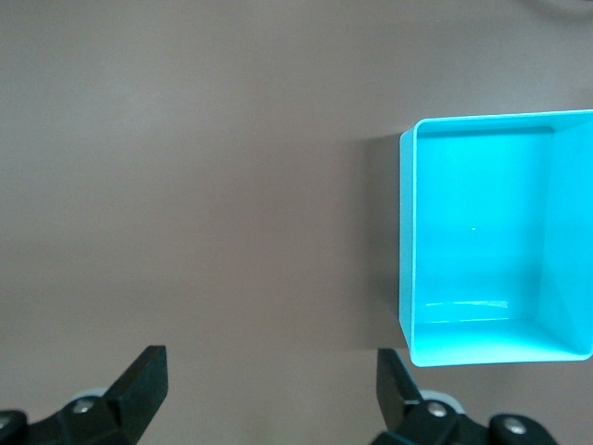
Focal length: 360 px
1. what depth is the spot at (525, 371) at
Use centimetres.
~59.1 centimetres
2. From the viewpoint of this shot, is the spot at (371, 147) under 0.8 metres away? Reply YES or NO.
YES
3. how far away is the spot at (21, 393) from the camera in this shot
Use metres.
~0.610 metres
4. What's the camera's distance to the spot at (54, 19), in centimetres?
~49.2 centimetres
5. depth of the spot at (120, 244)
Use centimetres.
~55.5 centimetres
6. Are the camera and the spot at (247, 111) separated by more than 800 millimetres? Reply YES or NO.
NO
